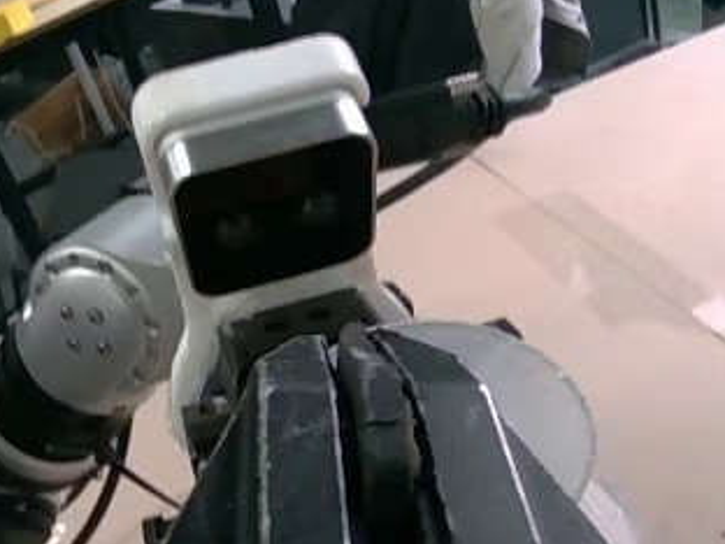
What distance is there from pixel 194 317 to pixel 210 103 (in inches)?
2.20

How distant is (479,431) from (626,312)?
1.442ft

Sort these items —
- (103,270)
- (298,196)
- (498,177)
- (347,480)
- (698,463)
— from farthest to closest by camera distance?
(498,177)
(698,463)
(103,270)
(298,196)
(347,480)

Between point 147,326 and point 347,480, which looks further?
point 147,326

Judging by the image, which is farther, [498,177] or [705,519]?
[498,177]

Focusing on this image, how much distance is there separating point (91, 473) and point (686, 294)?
310 millimetres

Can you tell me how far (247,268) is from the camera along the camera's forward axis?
0.662ft

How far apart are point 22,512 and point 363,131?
9.66 inches

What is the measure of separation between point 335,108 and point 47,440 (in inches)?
8.05

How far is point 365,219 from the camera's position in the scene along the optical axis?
203 millimetres

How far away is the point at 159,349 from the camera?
303mm

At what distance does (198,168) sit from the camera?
0.177 metres

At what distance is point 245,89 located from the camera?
18.2 centimetres

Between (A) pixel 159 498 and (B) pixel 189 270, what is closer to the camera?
(B) pixel 189 270

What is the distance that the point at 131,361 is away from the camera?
11.91 inches

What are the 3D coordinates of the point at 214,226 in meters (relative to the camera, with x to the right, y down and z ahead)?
(-0.031, -0.009, 0.189)

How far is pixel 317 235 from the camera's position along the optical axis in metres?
0.201

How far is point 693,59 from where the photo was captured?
73.5 cm

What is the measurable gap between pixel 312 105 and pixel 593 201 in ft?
1.404

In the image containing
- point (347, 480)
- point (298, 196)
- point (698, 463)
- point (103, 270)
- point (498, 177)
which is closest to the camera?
point (347, 480)

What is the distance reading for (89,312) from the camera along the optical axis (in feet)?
0.969

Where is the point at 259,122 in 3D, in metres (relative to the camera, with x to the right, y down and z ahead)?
(-0.021, -0.029, 0.181)

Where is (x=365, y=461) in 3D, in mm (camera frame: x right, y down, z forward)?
(0, 15, 71)
